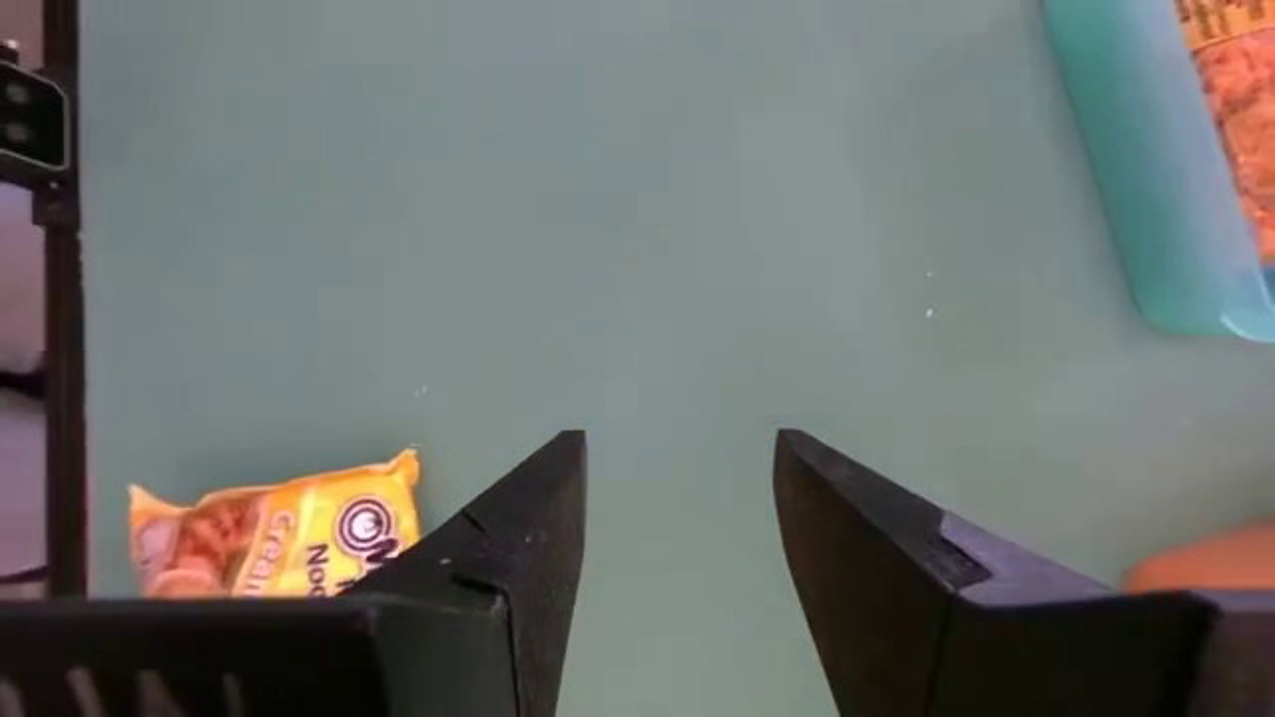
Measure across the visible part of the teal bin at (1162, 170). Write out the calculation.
Real size ≈ 4.8 cm
Edge pixels: (1099, 190), (1221, 151)
Apparent size = sqrt((1221 - 1099)^2 + (190 - 151)^2) = 128 px
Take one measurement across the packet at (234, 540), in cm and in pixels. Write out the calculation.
Real size ≈ 11.2 cm
Edge pixels: (132, 554), (415, 516)
Apparent size = sqrt((415 - 132)^2 + (554 - 516)^2) = 286 px
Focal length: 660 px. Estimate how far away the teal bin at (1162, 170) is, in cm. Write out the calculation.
Distance = focal length * real size / apparent size = 660 * 4.8 / 128 = 24.8 cm
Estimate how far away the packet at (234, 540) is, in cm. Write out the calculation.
Distance = focal length * real size / apparent size = 660 * 11.2 / 286 = 25.8 cm
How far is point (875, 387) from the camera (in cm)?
27.7
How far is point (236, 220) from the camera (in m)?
0.307
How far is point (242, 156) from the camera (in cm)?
30.9
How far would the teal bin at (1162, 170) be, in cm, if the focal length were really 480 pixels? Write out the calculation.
Distance = focal length * real size / apparent size = 480 * 4.8 / 128 = 18.0 cm
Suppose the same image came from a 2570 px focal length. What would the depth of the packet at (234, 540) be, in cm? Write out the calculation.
Distance = focal length * real size / apparent size = 2570 * 11.2 / 286 = 100.6 cm
